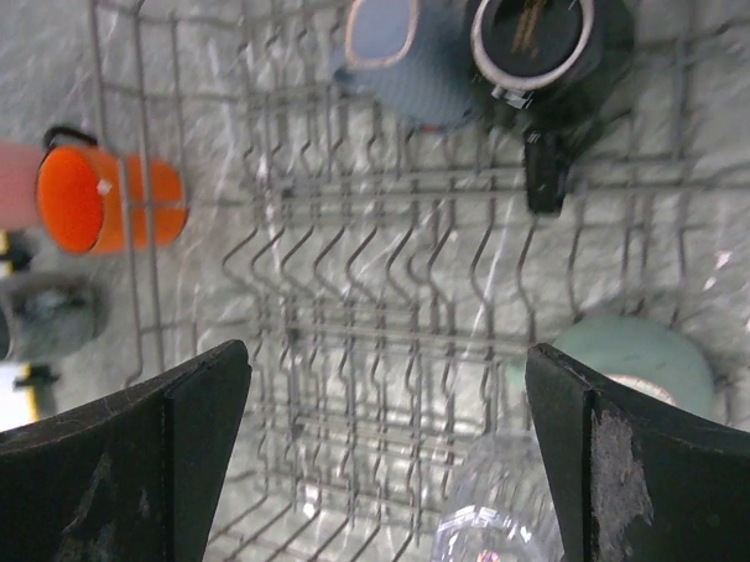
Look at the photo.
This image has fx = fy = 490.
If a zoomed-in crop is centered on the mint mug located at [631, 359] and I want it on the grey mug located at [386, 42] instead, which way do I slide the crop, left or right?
Left.
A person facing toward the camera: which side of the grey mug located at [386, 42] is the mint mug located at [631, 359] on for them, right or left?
Left.
